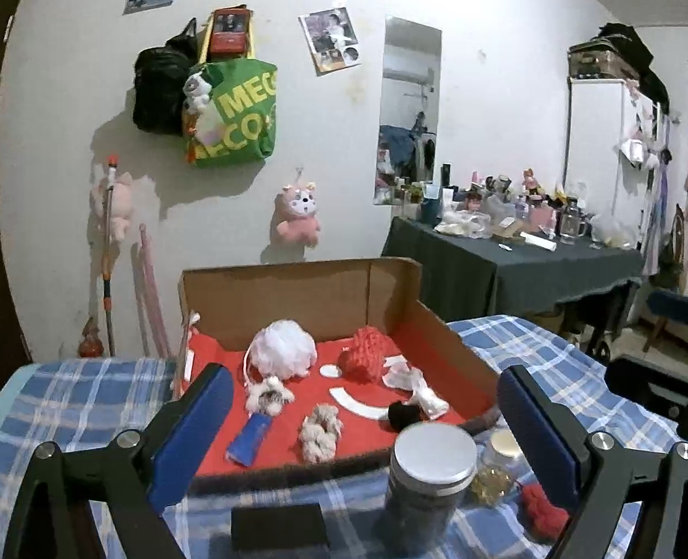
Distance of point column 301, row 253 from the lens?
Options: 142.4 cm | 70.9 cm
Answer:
142.4 cm
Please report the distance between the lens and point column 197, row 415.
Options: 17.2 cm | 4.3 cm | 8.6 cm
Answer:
8.6 cm
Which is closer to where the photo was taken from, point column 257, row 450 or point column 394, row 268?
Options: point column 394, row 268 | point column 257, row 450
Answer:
point column 257, row 450
